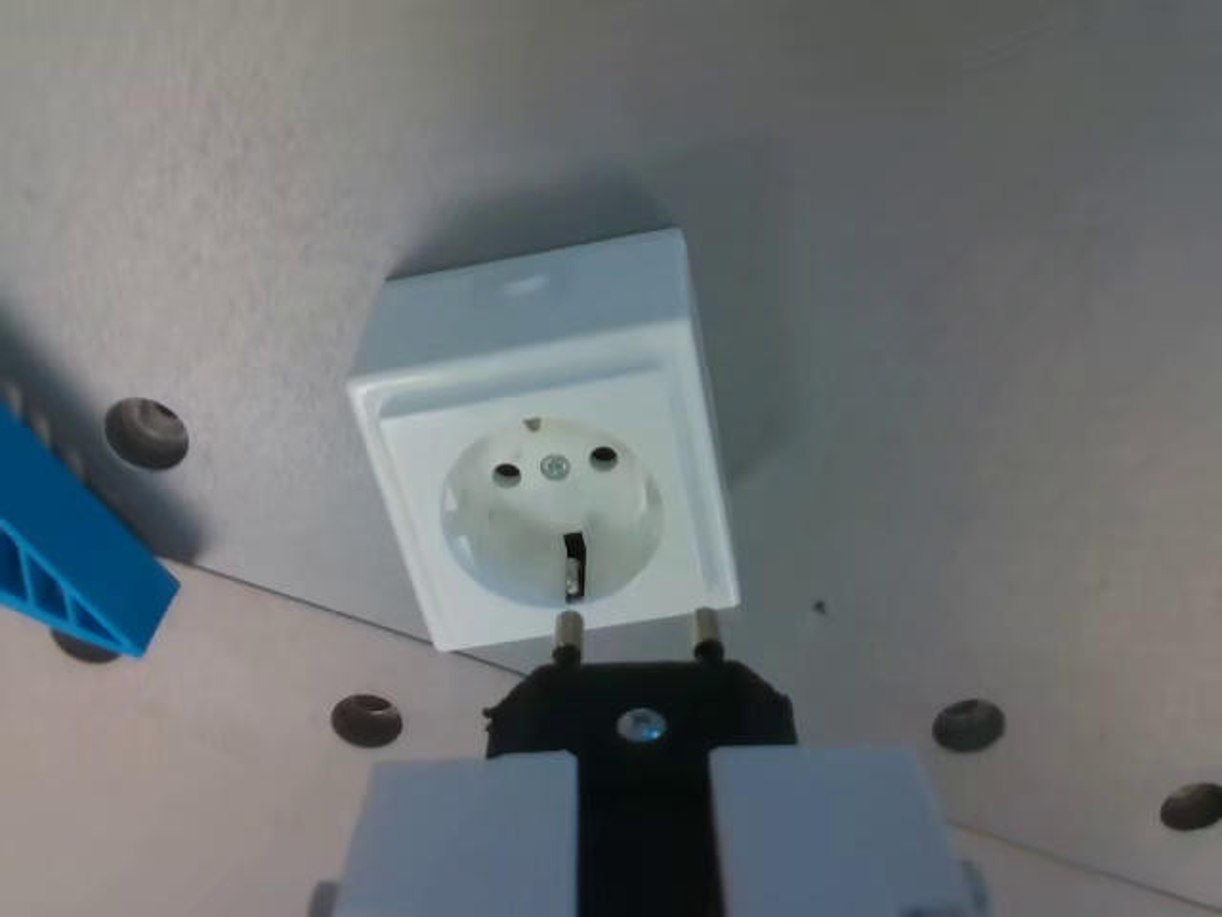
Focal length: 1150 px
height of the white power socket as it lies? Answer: In this pose, the height of the white power socket is 0.052 meters.
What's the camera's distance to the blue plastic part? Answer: The estimated depth of the blue plastic part from the camera is 0.238 meters.
